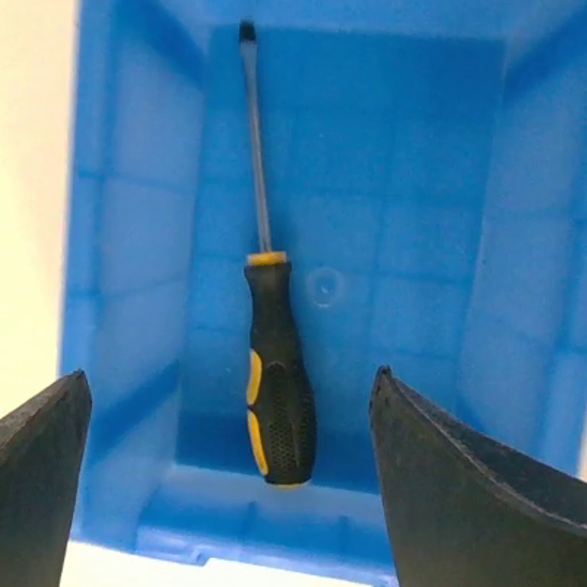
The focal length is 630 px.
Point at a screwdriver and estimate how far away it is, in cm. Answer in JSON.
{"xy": [279, 389], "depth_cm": 26.5}
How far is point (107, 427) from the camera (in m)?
0.215
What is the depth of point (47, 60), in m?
0.292
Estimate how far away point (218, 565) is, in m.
0.310
